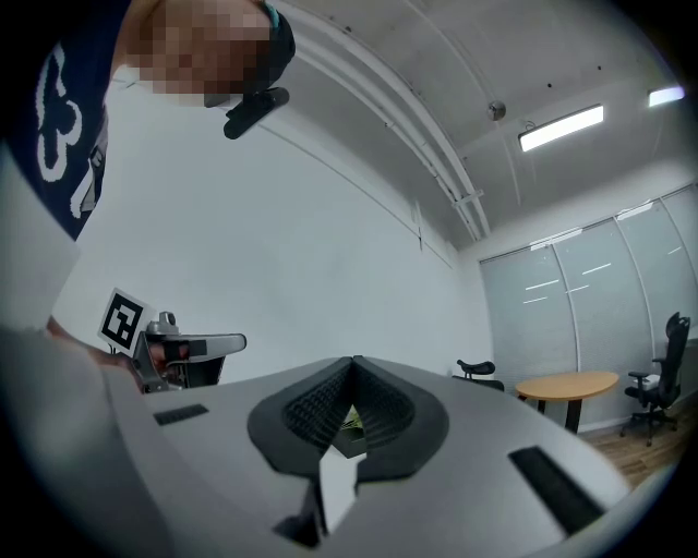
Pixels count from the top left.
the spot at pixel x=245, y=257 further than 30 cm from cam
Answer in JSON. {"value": true}
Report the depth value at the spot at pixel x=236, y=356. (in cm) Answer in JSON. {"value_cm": 42.0}
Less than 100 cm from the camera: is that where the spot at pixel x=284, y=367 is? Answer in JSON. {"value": true}
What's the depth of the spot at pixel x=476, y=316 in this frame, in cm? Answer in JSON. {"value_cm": 190.0}
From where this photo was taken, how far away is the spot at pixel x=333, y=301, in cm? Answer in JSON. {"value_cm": 70.9}
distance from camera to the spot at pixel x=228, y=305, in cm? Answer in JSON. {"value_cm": 44.8}
